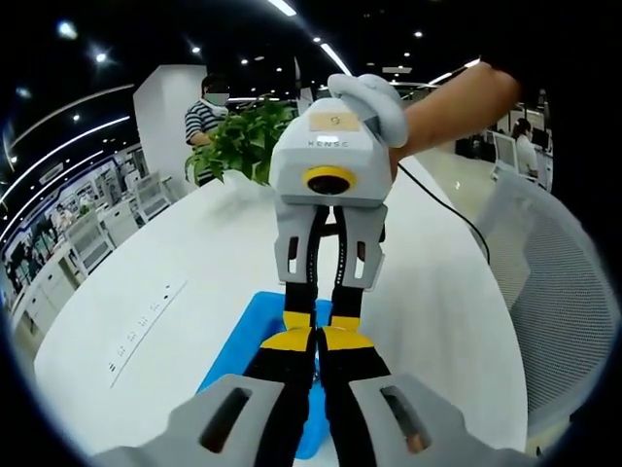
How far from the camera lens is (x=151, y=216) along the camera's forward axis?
1.873 m

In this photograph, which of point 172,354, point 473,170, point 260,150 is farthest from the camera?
point 473,170

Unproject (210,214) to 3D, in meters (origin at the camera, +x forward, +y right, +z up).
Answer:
(0.646, -0.365, 0.069)

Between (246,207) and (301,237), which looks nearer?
(301,237)

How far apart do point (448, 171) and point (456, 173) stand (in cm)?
16.0

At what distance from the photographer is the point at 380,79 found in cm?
8.8

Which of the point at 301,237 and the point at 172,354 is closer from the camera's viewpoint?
the point at 301,237

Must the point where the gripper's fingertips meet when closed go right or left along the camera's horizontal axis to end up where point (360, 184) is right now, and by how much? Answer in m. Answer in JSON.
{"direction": "right", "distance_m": 0.021}

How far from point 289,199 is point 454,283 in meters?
0.278

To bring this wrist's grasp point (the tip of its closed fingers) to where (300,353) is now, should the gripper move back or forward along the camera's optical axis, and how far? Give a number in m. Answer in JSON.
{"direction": "back", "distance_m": 0.038}

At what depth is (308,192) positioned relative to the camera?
0.125 metres

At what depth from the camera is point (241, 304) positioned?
0.966 ft

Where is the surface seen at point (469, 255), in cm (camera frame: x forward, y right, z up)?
(29.9, 28.3, -3.8)

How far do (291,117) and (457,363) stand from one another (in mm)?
709

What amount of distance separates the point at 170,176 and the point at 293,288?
3.207 metres

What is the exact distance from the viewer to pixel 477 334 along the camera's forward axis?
17.8 centimetres

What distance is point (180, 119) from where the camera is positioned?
7.194 ft

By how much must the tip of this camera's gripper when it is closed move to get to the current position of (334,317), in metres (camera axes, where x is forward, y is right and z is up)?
(0.022, 0.010, -0.001)

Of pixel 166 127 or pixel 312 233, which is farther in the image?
pixel 166 127

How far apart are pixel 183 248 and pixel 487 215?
2.425 feet

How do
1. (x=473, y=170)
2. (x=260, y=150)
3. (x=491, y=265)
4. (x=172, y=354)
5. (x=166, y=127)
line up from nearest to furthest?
1. (x=172, y=354)
2. (x=491, y=265)
3. (x=260, y=150)
4. (x=166, y=127)
5. (x=473, y=170)

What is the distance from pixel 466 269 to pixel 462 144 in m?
5.186

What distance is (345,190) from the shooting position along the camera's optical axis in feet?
0.362

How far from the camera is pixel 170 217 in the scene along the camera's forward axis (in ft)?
2.354

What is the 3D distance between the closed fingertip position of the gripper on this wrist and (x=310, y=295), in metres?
0.033

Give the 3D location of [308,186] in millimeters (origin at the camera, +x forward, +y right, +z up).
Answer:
(110, -4, 26)

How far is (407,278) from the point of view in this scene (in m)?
0.289
